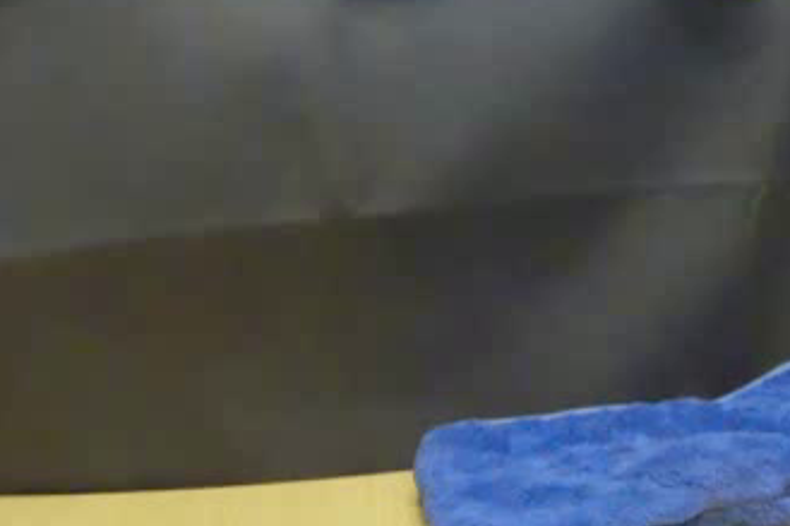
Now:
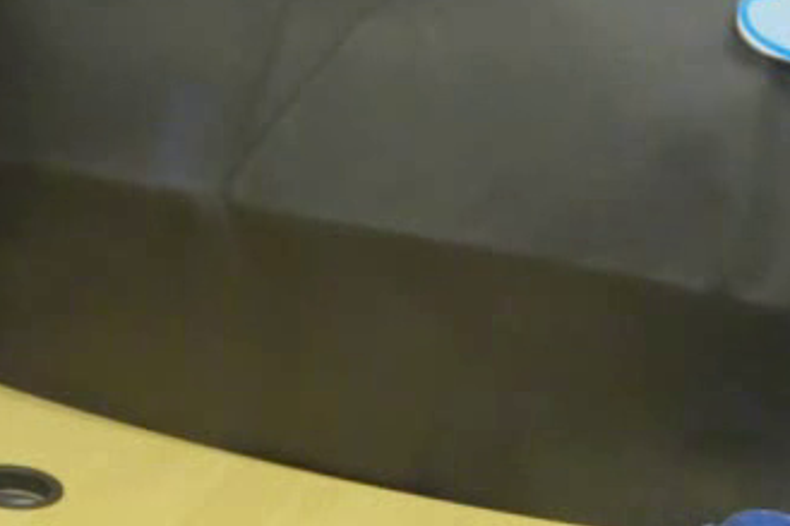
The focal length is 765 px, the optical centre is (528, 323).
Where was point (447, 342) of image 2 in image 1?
[105, 342]
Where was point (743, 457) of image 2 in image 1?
[434, 374]
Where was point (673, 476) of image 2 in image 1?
[370, 411]
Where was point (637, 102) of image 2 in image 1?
[201, 61]
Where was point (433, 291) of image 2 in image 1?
[75, 300]
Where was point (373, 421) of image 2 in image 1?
[76, 435]
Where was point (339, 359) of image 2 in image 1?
[25, 386]
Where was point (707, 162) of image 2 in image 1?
[286, 95]
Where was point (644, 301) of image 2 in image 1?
[268, 249]
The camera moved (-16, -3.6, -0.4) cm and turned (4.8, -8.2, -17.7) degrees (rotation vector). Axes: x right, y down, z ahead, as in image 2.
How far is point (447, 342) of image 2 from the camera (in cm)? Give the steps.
Same point in image 1: (105, 342)
Lens distortion: too large to triangulate
Depth ~ 49.6 cm
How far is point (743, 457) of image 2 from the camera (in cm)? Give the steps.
Same point in image 1: (434, 374)
Lens distortion: too large to triangulate
Depth ~ 52.4 cm
